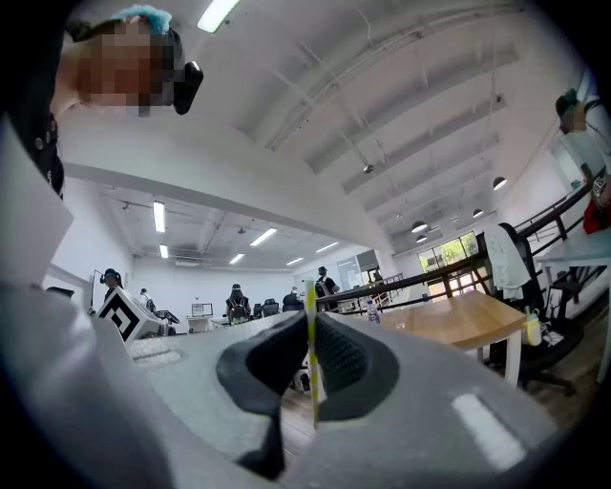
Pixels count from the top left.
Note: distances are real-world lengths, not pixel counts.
**I'm wondering how far pixel <332, 212> is from pixel <335, 196>.**
0.70 m

**I'm wondering how far pixel <256, 228> is from pixel <228, 144>.**
3.39 m

**I'm wondering how far pixel <302, 109> is from pixel <343, 285>.**
6.00 m

**Distance from camera to pixel <343, 285> minus distance to pixel <335, 196>: what is it?**
2.41 m

**Range to pixel <228, 144>?**
1.66 m

**Distance of pixel <302, 109> from the lens?**
1.68 m

